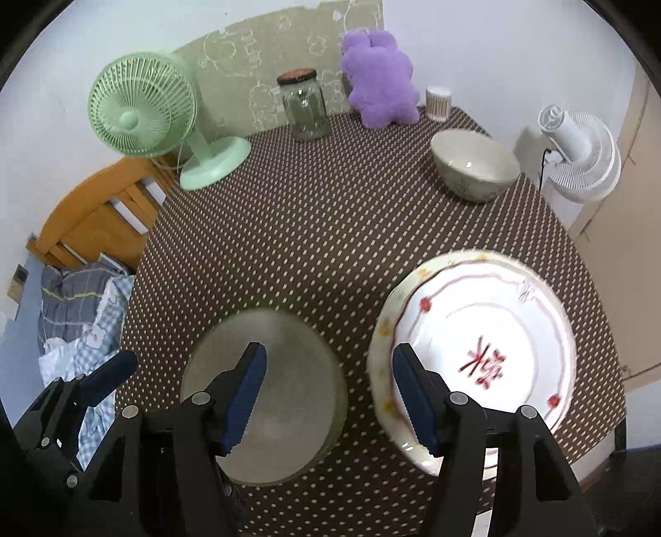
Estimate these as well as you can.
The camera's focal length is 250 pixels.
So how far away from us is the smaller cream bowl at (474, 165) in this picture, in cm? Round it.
Approximately 30 centimeters
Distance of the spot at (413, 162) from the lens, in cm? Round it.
Approximately 36 centimeters
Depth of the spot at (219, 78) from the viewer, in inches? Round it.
Approximately 15 inches
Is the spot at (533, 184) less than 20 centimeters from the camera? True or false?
False
